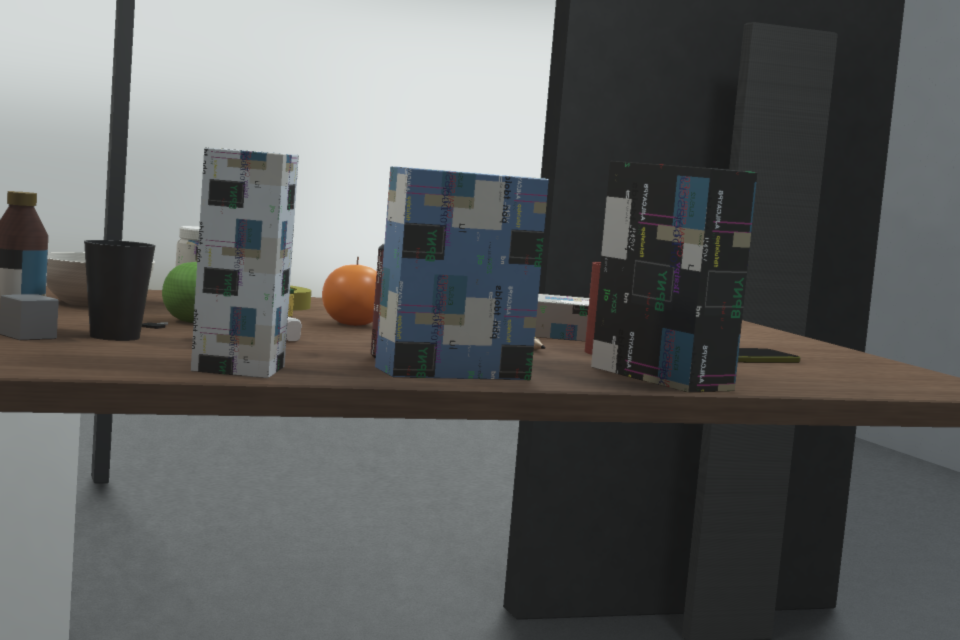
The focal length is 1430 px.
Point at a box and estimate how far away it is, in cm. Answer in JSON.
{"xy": [460, 274], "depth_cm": 141.2}
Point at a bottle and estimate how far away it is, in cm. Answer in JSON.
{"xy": [22, 247], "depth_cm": 148.2}
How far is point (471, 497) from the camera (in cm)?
426.9
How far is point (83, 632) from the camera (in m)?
2.860
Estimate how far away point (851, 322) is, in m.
3.351
